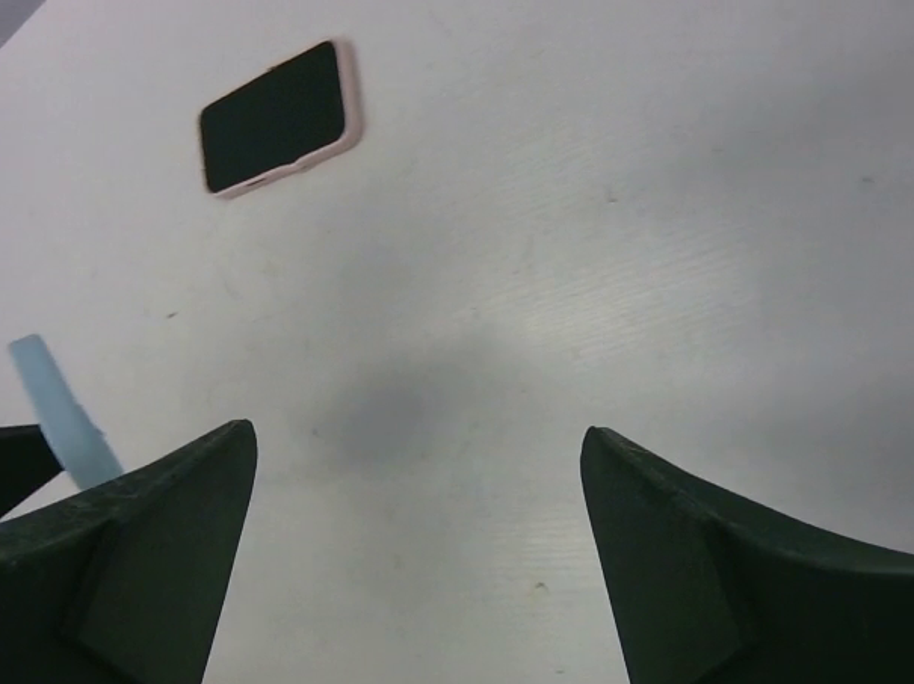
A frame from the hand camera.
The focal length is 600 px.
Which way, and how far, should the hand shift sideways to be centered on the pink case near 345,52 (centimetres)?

5.4 centimetres left, approximately.

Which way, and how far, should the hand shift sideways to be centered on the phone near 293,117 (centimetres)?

9.3 centimetres left, approximately.

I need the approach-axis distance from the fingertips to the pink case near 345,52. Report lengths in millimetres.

Estimated 331 millimetres.

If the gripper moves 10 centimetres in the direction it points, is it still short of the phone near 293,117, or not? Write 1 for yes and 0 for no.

1

